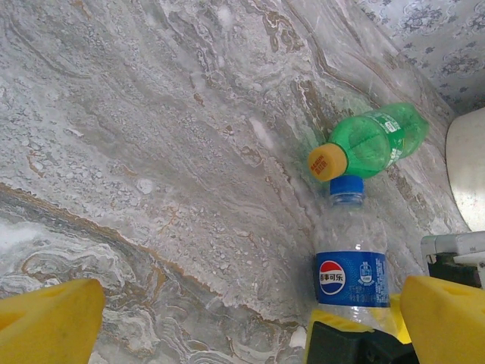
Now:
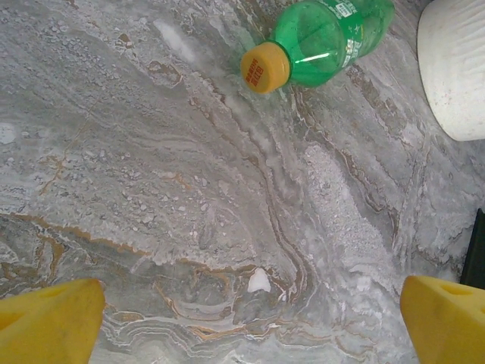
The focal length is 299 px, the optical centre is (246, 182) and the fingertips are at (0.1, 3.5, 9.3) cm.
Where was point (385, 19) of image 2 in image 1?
[421, 133]
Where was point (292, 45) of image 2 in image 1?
[349, 147]
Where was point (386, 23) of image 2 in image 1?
[422, 136]
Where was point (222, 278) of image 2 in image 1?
[271, 329]
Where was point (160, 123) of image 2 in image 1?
[243, 193]
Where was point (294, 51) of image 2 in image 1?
[350, 152]
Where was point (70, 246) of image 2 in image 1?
[169, 277]
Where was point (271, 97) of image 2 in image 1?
[325, 182]
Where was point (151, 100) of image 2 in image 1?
[240, 174]
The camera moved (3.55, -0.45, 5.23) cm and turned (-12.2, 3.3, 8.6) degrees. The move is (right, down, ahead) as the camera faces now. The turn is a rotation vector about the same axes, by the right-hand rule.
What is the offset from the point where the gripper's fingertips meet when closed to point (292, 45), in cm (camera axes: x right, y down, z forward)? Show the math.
In image 1: (349, 147)
Lens distortion: small
Without the rotation = (349, 147) rotated by (12.2, -3.3, -8.6) degrees = (324, 67)
Parallax in x = 324 - 292 = 32 px
Pixels from centre = 324 - 246 = 78 px
Depth = (focal length * move right - pixels from centre * move ahead) / parallax = (299 * 3.55 - 78 * 5.23) / 32 = (1061.45 - 407.94) / 32 = 653.51 / 32 = 20.4 cm
Right of the camera = (x - centre x) * depth / focal length = (292 - 246) * 20.4 / 299 = 3.1 cm
Down from the camera = (y - centre y) * depth / focal length = (45 - 182) * 20.4 / 299 = -9.3 cm
Offset = (right, down, depth) - fingertips = (3.1, -9.3, 20.4) - (0.1, 3.5, 9.3) = (3.0, -12.8, 11.1) cm
Between the fingers? no
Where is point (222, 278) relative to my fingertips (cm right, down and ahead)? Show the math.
In image 1: (271, 329)
Lens distortion: small
Without the rotation = (271, 329) rotated by (12.2, -3.3, -8.6) degrees = (268, 253)
Parallax in x = 268 - 222 = 46 px
Pixels from centre = 268 - 246 = 22 px
Depth = (focal length * move right - pixels from centre * move ahead) / parallax = (299 * 3.55 - 22 * 5.23) / 46 = (1061.45 - 115.06) / 46 = 946.39 / 46 = 20.6 cm
Right of the camera = (x - centre x) * depth / focal length = (222 - 246) * 20.6 / 299 = -1.7 cm
Down from the camera = (y - centre y) * depth / focal length = (278 - 182) * 20.6 / 299 = 6.6 cm
Offset = (right, down, depth) - fingertips = (-1.7, 6.6, 20.6) - (0.1, 3.5, 9.3) = (-1.8, 3.1, 11.3) cm
Between the fingers? no
